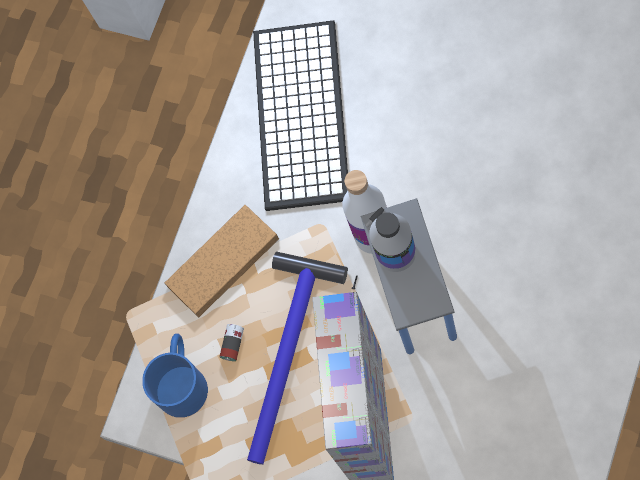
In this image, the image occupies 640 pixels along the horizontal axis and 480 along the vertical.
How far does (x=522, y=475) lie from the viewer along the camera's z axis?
205.8cm

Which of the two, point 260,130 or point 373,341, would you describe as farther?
point 260,130

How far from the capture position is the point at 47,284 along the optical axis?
10.454 feet

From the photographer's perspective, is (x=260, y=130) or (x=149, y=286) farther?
(x=149, y=286)

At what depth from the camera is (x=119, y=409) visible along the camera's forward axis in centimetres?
217.3

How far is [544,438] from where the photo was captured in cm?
207.0

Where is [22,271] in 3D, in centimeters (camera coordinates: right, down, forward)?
(-64.8, 6.9, 320.5)

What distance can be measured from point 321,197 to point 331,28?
0.28 m

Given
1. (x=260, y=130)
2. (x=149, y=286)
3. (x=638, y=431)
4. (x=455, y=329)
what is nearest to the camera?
(x=455, y=329)

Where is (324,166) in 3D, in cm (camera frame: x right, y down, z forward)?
(0.7, -11.1, 223.0)

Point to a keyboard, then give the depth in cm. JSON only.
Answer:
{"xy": [300, 116], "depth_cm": 226.5}

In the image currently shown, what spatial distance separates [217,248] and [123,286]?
99.6cm

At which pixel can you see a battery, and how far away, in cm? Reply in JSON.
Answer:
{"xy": [231, 342], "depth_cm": 215.4}

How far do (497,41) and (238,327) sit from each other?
59.8 cm

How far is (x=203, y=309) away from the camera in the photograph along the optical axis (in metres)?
2.19

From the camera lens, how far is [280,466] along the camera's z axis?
2.11m

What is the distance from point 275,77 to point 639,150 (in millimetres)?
566

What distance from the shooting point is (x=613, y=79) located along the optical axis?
7.302ft

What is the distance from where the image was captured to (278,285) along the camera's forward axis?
219.8 centimetres
